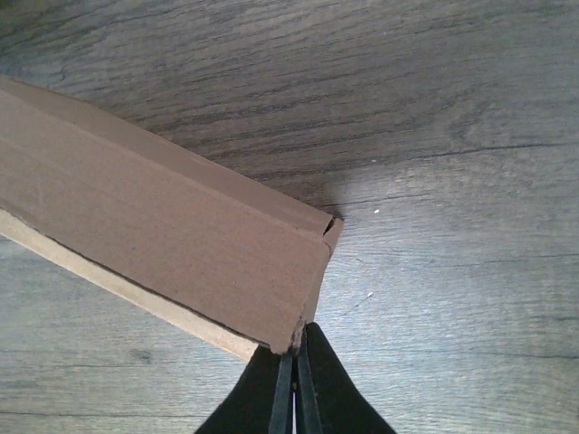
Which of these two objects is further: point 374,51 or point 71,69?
point 71,69

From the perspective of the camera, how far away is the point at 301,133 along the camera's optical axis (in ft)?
0.656

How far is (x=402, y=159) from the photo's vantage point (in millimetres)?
192

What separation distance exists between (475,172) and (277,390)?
0.555 feet

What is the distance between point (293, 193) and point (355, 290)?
0.068 meters

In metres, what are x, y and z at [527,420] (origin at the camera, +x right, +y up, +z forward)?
(0.138, -0.117, 0.201)

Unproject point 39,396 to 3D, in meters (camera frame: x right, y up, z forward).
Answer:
(-0.191, -0.138, 0.269)

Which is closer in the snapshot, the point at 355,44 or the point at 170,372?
the point at 355,44

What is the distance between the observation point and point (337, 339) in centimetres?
21.6

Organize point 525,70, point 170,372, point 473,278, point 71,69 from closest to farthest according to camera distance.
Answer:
point 525,70, point 473,278, point 71,69, point 170,372

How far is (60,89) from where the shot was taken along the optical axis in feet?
0.739

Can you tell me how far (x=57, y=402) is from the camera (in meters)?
0.267

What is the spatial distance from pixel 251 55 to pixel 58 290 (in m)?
0.210

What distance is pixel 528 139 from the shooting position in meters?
0.179

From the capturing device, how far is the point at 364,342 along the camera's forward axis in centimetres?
21.3

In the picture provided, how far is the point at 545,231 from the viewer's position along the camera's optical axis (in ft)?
0.603

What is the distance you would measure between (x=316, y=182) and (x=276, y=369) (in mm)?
144

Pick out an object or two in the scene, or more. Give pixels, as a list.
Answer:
- box (164, 208)
